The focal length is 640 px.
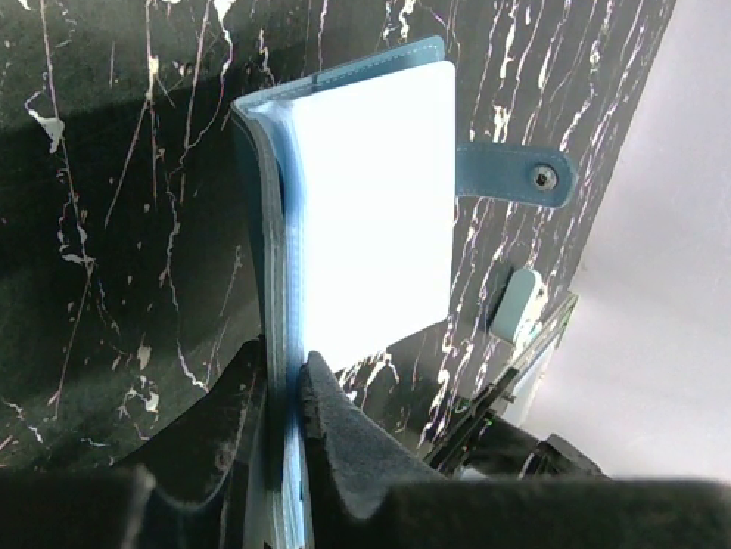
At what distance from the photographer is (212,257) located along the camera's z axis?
0.20 meters

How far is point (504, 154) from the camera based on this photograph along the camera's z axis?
0.740 ft

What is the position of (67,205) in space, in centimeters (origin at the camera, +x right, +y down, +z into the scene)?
(-7.3, -1.7, 14.7)

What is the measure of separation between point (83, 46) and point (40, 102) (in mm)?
16

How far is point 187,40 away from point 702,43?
68.0 cm

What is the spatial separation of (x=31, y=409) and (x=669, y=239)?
0.77m

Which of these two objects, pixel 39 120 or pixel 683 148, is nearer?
pixel 39 120

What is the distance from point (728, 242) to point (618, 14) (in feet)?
1.20

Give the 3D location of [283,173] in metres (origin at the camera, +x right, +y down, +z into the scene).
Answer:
(-0.017, -0.020, 0.127)

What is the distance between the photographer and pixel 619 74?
58.3cm

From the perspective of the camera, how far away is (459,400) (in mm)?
597

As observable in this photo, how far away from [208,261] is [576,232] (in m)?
0.60

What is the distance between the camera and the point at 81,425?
0.18 meters

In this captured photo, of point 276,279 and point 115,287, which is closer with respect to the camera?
point 276,279

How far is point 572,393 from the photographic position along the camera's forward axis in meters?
0.95

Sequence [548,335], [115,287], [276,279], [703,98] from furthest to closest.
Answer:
1. [548,335]
2. [703,98]
3. [115,287]
4. [276,279]

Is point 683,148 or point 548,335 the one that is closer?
point 683,148

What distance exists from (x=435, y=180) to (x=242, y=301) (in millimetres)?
81

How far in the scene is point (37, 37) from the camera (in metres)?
0.12

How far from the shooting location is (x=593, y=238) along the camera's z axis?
0.83 metres

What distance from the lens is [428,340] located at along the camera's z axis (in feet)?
1.44

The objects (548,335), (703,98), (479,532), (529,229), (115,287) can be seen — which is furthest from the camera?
(548,335)

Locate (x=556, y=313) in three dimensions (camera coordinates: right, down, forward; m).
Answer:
(0.245, 0.051, 0.863)
